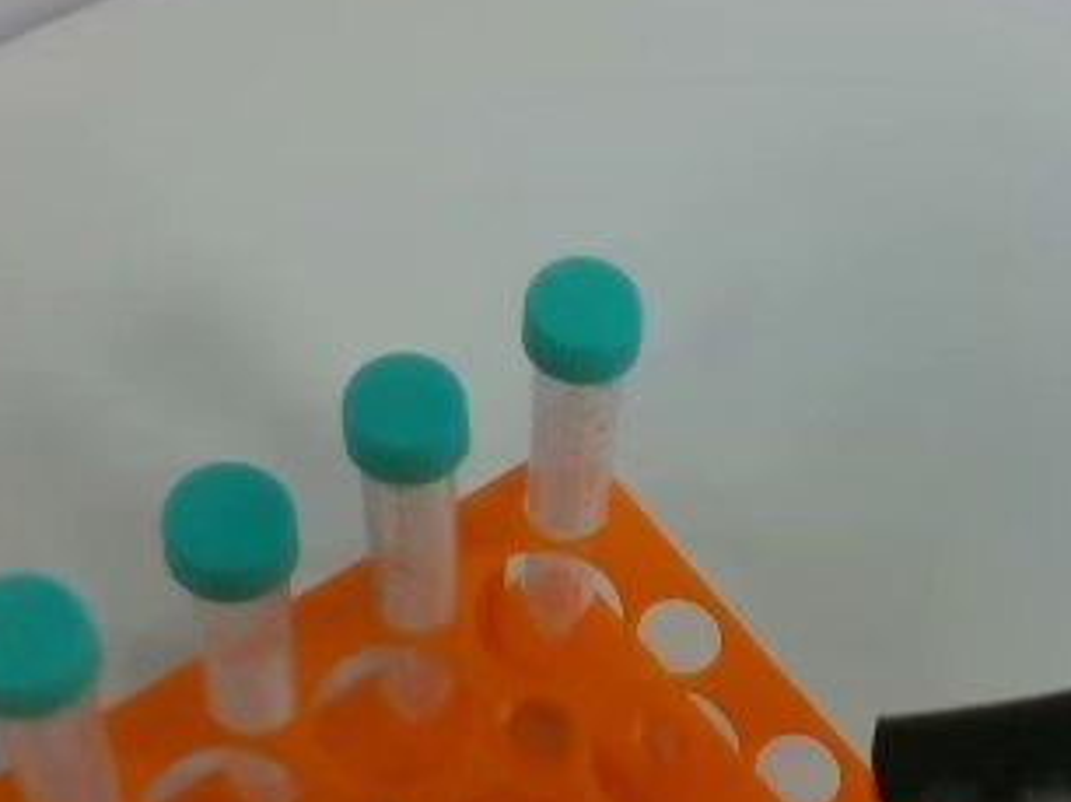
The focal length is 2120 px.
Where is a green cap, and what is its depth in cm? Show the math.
Position in the image: (586, 309)
Endpoints: (582, 257), (582, 383)
Apparent span = 383 - 257 = 126 px
Real span: about 2.2 cm
Depth = focal length * real span / apparent span = 2120 * 2.2 / 126 = 37.0 cm
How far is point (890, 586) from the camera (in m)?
0.475
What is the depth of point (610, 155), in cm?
52.6
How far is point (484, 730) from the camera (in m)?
0.414
